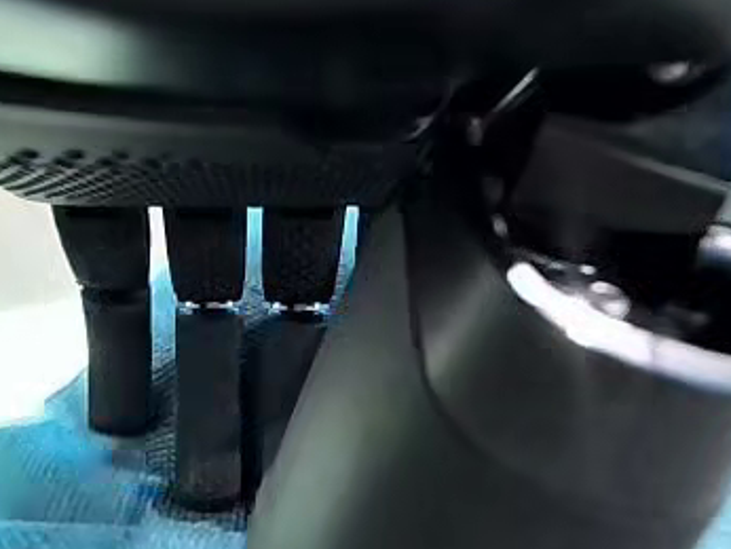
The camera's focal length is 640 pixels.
Q1. how far is it the surface at [725, 273] to the surface at [677, 231]
A1. 0.7cm.

Q2. How far is the surface at [617, 425] located from the surface at [696, 140]?
A2. 3.2cm.

Q3. What distance is the surface at [385, 207] from the camera at?
A3. 8.2cm.

Q4. What is the distance between the camera and the surface at [696, 140]?
A4. 7.5cm.

Q5. Say whether the surface at [269, 364] sits closer to the lens than the surface at [290, 541] does.
A5. No.

Q6. Compute the depth of the surface at [725, 273] in camera coordinates.
A6. 7.8cm.

Q7. What's the length of the vector from the surface at [269, 364] to the surface at [290, 541]?
A7. 4.5cm.

